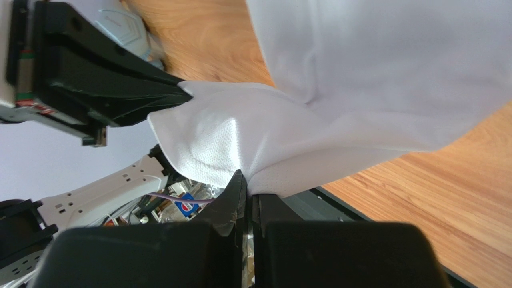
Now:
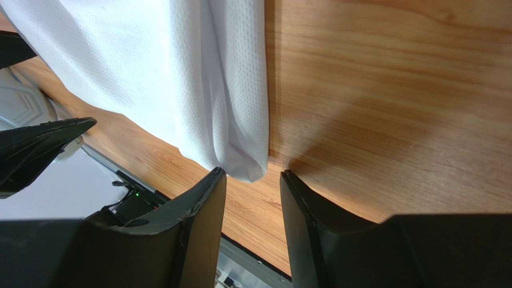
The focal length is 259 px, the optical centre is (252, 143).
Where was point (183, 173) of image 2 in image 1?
[265, 70]
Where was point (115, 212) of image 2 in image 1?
hidden
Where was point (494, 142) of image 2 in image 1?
out of view
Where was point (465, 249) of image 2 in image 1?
on the gripper
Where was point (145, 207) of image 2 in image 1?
hidden
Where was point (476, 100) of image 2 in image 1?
out of view
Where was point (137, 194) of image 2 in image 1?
hidden
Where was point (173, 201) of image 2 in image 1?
on the gripper
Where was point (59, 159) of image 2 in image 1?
hidden
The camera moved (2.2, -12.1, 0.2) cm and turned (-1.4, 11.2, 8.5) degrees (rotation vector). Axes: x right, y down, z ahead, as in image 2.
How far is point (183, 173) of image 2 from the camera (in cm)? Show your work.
In image 1: (265, 70)
Lens distortion: small
With the camera's turn undone = (265, 70) rotated by (1.4, -11.2, -8.5) degrees = (202, 65)
Parallax in y = 65 − 173 = -108 px
Pixels from centre = 65 − 143 = -78 px
Depth = (focal length × move down − pixels from centre × move ahead) ÷ parallax = (259 × (-12.1) − (-78) × 0.2) ÷ (-108) = (-3133.9 − (-15.6)) ÷ (-108) = -3118.3 ÷ (-108) = 28.9 cm
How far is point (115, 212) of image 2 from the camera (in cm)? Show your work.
In image 1: hidden, so can't triangulate
Estimated depth ≈ 52.9 cm
